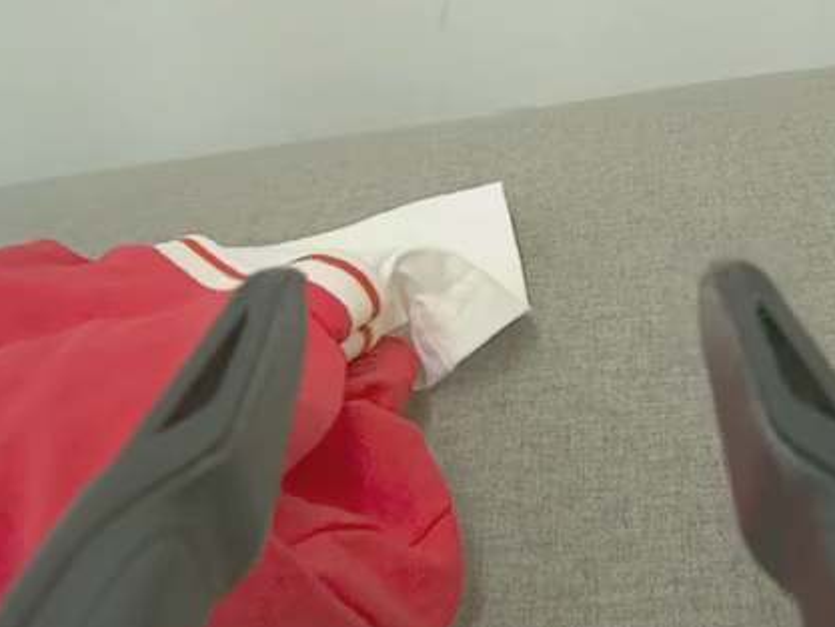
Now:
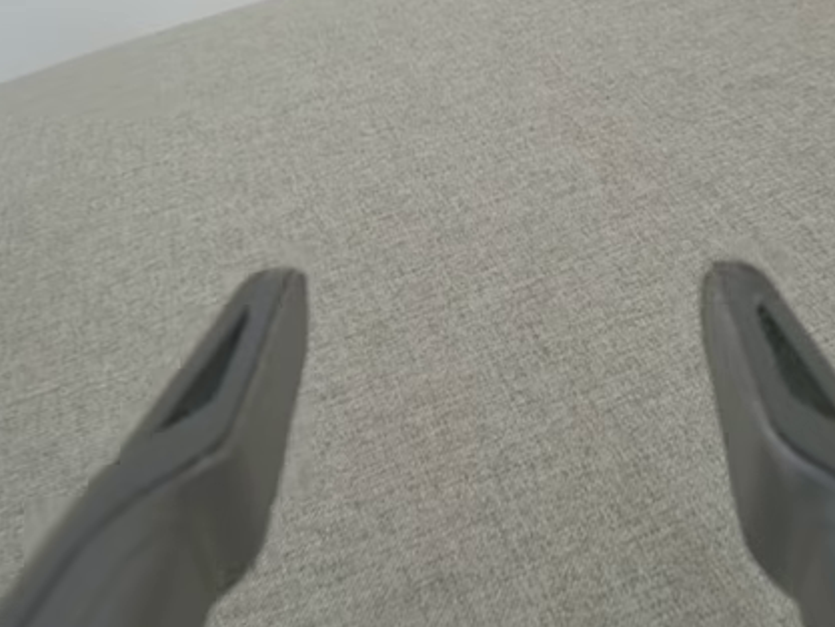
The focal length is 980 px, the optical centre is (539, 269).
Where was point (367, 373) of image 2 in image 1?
out of view
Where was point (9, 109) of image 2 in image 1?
[678, 127]
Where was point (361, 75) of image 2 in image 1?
out of view
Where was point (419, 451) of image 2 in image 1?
out of view
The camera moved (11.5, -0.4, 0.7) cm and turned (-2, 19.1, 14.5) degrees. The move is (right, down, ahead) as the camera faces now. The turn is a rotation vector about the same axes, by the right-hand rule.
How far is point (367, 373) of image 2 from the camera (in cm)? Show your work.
Same point in image 1: out of view, so can't triangulate
Depth ≈ 22.6 cm
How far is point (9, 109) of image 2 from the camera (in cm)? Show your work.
Same point in image 1: (678, 127)
Lens distortion: small
Corrected for the turn = (678, 127) rotated by (2, -19.1, -14.5) degrees = (306, 101)
Shift in x = 306 - 9 = 297 px
Pixels from centre = 306 - 539 = -233 px
Depth = (focal length × move right - pixels from centre × move ahead) / shift = (980 × 11.5 - (-233) × 0.7) / 297 = (11270 - (-163.1)) / 297 = 11433.1 / 297 = 38.5 cm
